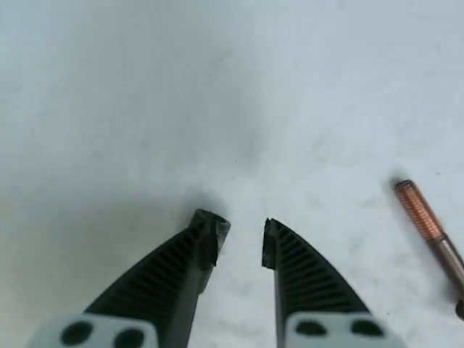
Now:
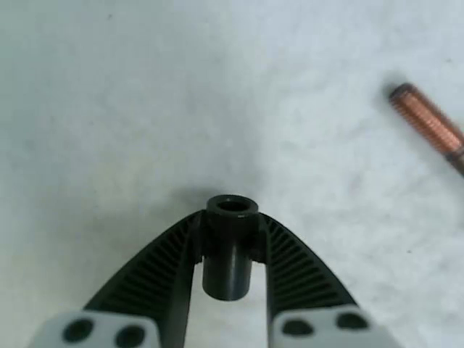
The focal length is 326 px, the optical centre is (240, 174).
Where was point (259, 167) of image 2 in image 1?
[286, 214]
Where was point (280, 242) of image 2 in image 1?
on the gripper
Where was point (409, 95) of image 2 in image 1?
[410, 188]
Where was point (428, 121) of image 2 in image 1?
[420, 211]
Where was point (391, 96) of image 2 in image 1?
[396, 185]
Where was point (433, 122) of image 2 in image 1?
[423, 212]
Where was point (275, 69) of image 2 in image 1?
[318, 144]
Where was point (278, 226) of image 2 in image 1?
on the gripper
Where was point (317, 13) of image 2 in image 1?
[356, 114]
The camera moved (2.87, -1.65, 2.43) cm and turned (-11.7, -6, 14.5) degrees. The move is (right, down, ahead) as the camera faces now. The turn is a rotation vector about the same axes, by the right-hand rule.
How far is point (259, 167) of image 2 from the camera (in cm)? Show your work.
Same point in image 1: (286, 214)
Lens distortion: small
Without the rotation = (286, 214) rotated by (11.7, 6, -14.5) degrees = (322, 130)
Shift in x = 322 - 259 = 63 px
Pixels from centre = 322 - 240 = 82 px
Depth = (focal length × move right - pixels from centre × move ahead) / shift = (326 × 2.87 - 82 × 2.43) / 63 = (935.62 - 199.26) / 63 = 736.36 / 63 = 11.7 cm
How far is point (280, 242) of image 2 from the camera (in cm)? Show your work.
Same point in image 1: it moves with the camera, so can't triangulate
Depth ≈ 11.1 cm
